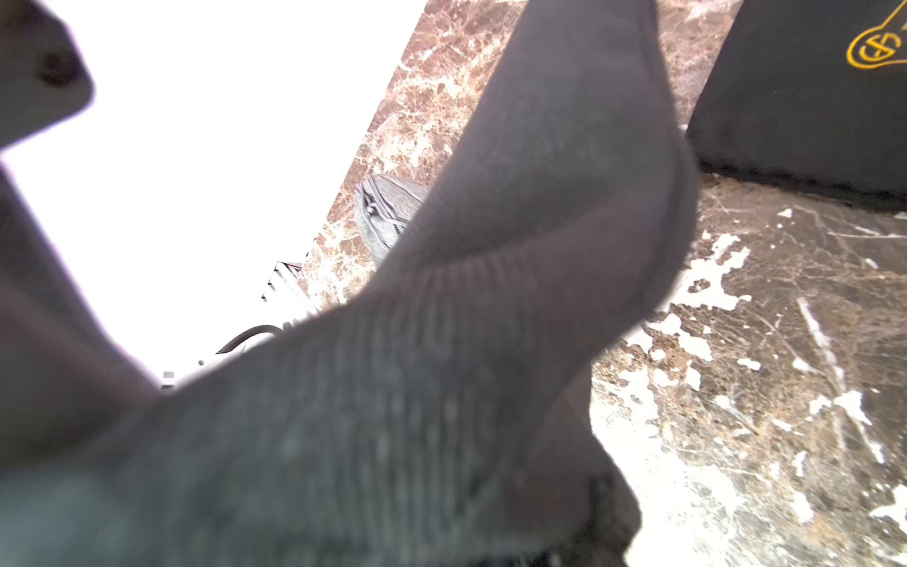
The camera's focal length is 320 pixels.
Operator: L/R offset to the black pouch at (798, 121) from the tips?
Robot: 25.0cm to the right, roughly.
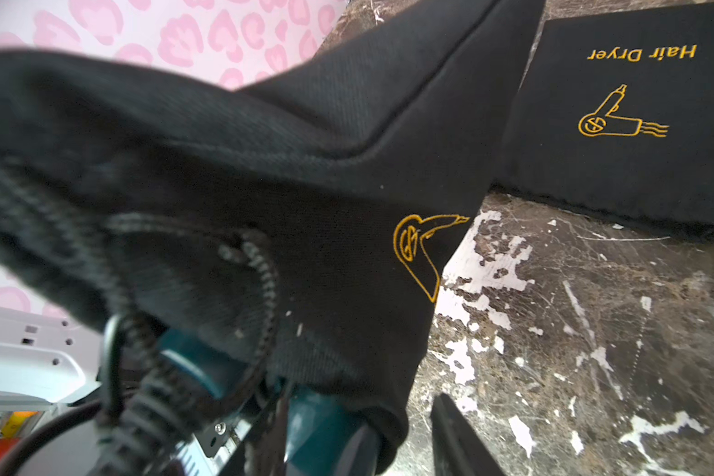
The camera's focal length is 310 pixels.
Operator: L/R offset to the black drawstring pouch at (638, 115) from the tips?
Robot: 28.6cm to the right, roughly.
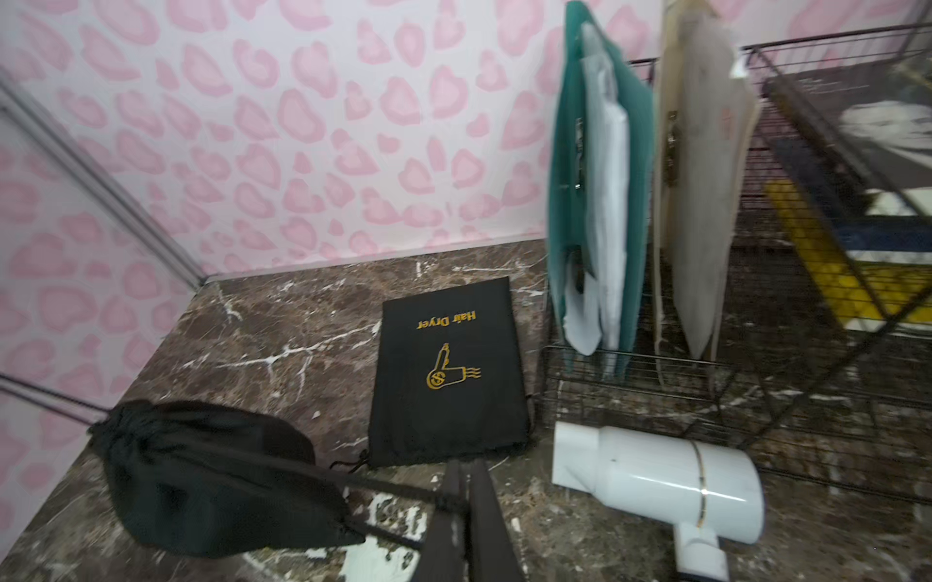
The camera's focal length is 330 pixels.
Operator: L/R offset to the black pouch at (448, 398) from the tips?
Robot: 2.1cm to the left, roughly.
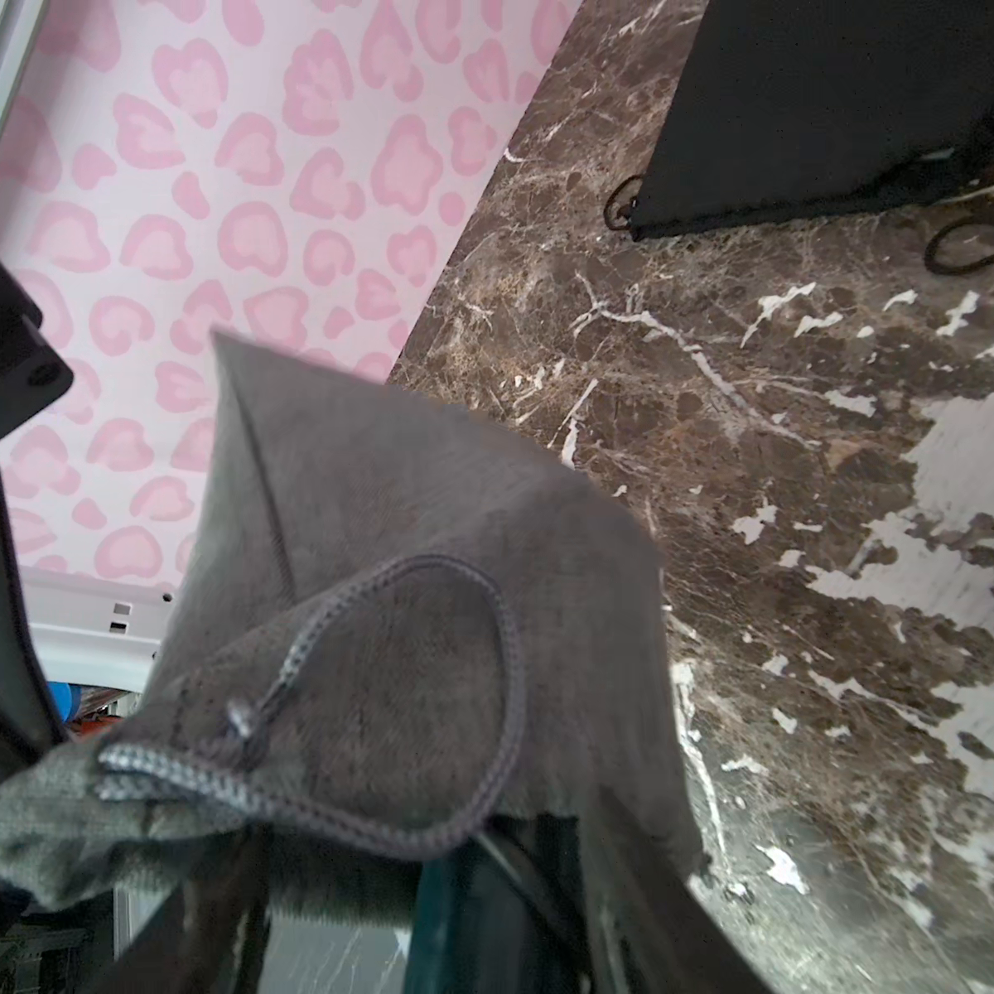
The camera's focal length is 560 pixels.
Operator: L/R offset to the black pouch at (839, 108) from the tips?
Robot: 22.5cm to the right, roughly.
